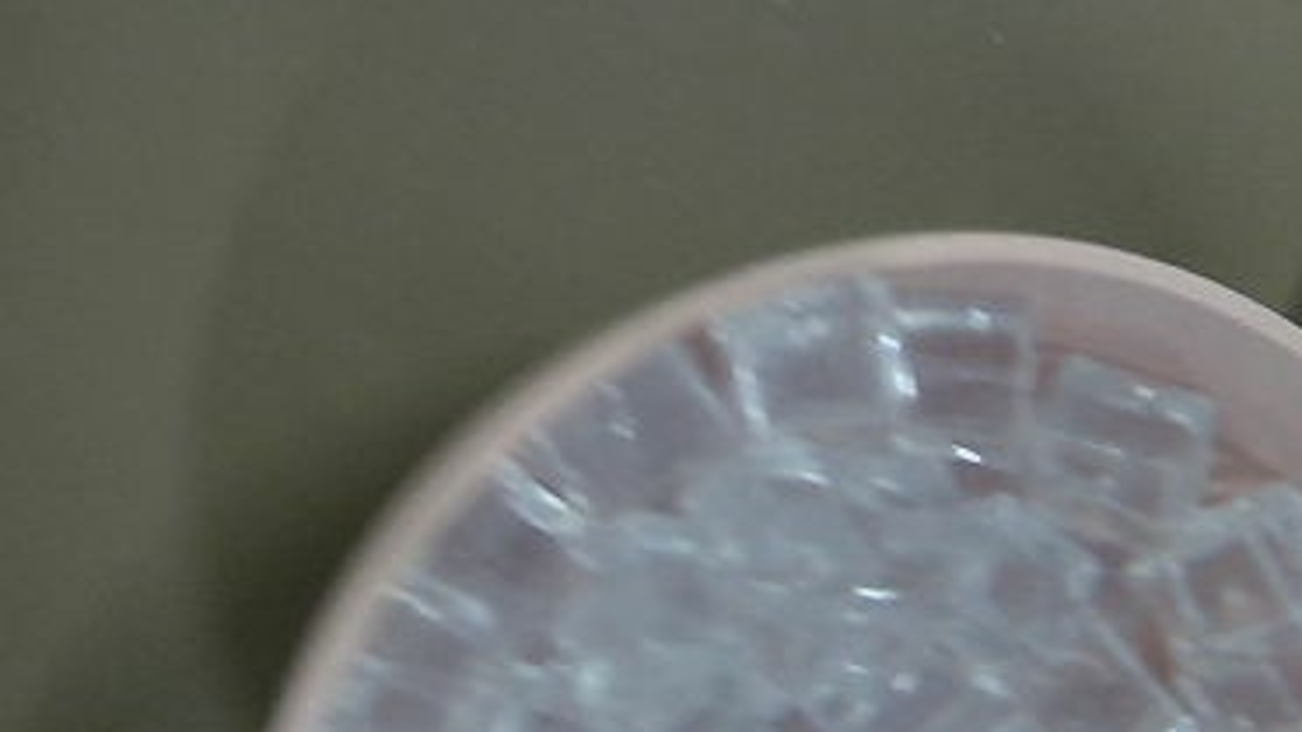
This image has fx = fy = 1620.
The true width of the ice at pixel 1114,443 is 30 mm.
